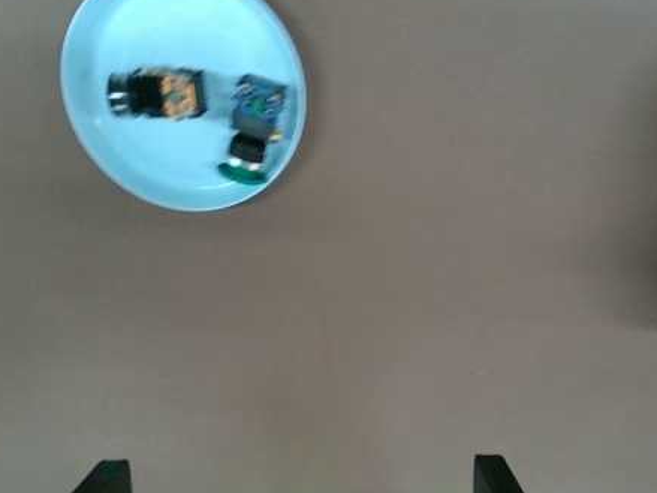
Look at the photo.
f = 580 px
Is the gripper going to be short of the blue plate @ column 174, row 14 even after moving 10 cm in the direction it points?
Options: No | Yes
Yes
Which direction, left or right, aligns the end effector with the blue plate @ column 174, row 14?
Options: left | right
left
